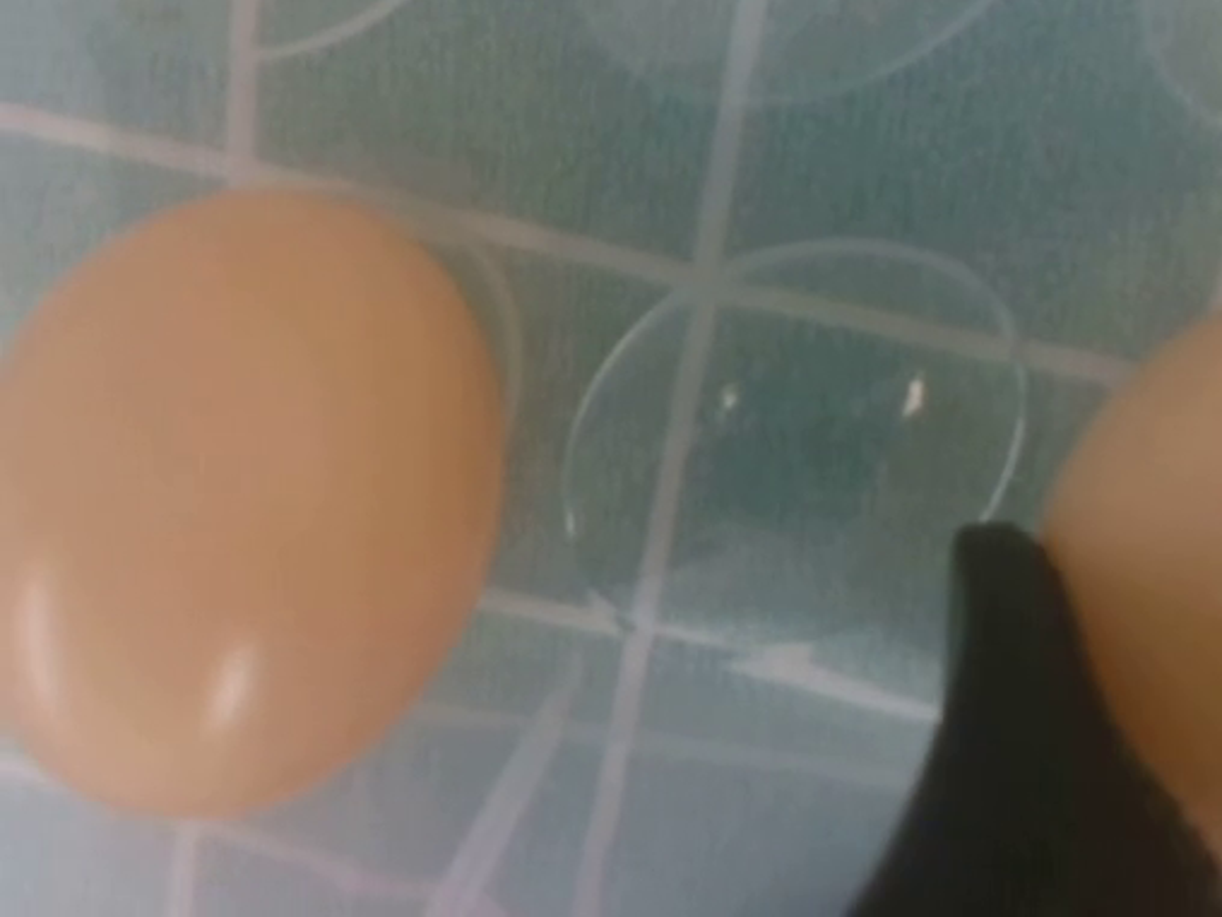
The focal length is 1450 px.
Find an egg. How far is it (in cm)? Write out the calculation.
Location: (253, 410)
Edges: (252, 193), (252, 807)
Size in pixels = 807 - 193 = 614 px
True size ≈ 5.1 cm
Distance = focal length × true size / size in pixels = 1450 × 5.1 / 614 = 12.0 cm
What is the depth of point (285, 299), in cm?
11.6
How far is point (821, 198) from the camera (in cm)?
13.9
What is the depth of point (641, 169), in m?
0.14
